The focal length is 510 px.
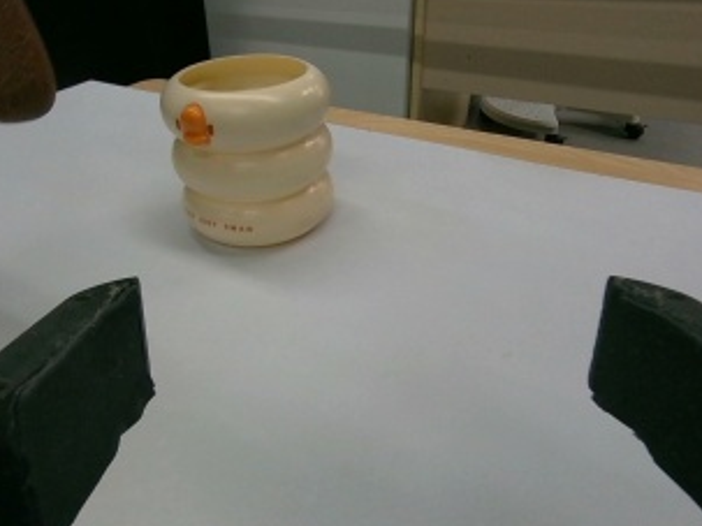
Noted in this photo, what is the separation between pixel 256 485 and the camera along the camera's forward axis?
0.632ft

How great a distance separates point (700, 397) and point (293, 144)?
250mm

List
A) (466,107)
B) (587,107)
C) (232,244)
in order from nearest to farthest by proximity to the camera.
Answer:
1. (232,244)
2. (587,107)
3. (466,107)

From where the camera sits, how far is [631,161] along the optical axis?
0.451 metres

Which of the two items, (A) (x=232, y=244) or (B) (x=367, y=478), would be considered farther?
(A) (x=232, y=244)

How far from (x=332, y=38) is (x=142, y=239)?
138.3cm

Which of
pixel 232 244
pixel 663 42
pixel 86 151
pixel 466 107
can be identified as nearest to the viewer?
pixel 232 244

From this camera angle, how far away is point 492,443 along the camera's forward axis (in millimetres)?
207

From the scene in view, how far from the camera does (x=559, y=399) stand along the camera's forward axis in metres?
0.225

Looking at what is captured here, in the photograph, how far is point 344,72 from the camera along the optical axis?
62.35 inches

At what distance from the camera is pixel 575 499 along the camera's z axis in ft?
0.618

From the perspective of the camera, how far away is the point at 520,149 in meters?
0.482

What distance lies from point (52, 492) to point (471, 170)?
38.7 centimetres

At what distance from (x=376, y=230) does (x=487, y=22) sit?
4.006 feet

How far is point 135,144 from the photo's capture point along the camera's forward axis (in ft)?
1.529

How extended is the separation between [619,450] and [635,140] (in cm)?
201.0

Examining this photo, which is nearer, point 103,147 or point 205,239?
point 205,239

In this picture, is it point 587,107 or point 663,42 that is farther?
point 587,107

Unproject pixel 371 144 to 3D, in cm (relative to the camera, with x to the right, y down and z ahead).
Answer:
(1.8, -10.6, 45.5)

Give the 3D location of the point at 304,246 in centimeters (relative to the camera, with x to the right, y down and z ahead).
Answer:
(-3.0, -1.0, 32.4)

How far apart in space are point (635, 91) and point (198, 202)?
4.278 ft

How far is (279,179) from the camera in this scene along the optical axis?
11.61 inches

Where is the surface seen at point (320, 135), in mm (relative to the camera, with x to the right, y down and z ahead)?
(-19, -78, 309)
